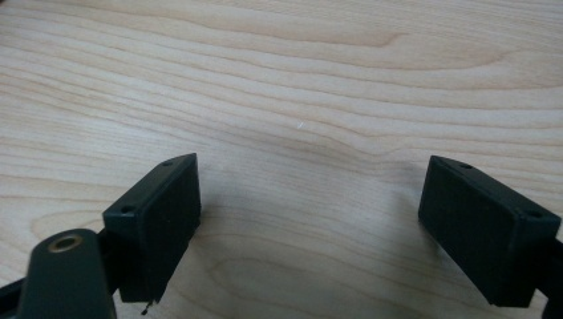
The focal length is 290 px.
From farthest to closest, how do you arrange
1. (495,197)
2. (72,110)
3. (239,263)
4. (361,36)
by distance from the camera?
(361,36)
(72,110)
(239,263)
(495,197)

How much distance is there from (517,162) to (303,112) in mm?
87

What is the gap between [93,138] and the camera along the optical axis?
11.8 cm

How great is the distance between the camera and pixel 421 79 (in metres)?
0.13

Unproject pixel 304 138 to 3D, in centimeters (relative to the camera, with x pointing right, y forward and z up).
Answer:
(1.0, 11.8, 0.9)

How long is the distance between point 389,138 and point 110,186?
0.364 feet

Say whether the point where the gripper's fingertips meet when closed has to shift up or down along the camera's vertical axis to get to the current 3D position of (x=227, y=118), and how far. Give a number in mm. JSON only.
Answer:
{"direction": "up", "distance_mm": 26}

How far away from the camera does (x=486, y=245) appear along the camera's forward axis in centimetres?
6.6

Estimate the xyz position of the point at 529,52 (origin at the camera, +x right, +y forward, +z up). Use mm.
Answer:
(122, 141, 53)

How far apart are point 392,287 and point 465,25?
0.456 feet

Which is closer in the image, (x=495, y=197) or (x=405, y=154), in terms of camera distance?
(x=495, y=197)

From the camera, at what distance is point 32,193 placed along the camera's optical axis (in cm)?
10.8

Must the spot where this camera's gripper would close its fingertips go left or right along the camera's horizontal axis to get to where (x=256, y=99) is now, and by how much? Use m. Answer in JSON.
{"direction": "left", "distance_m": 0.019}

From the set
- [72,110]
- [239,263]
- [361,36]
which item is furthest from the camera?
[361,36]

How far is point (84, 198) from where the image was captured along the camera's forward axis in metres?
0.11

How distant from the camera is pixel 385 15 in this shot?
0.502 feet

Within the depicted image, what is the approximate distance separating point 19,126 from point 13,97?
18 millimetres

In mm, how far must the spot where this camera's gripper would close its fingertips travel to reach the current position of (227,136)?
36

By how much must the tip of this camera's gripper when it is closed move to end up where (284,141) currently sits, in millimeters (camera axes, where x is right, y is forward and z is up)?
(-7, 5, 16)

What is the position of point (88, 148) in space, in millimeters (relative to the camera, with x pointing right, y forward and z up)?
(-78, 116, 5)

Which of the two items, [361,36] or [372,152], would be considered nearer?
[372,152]

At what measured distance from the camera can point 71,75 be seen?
135 millimetres

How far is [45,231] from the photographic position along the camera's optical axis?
0.10 metres

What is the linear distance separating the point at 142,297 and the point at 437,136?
117 millimetres

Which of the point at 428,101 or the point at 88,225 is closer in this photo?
the point at 88,225

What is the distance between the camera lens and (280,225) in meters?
0.10

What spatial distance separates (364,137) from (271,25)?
0.08 meters
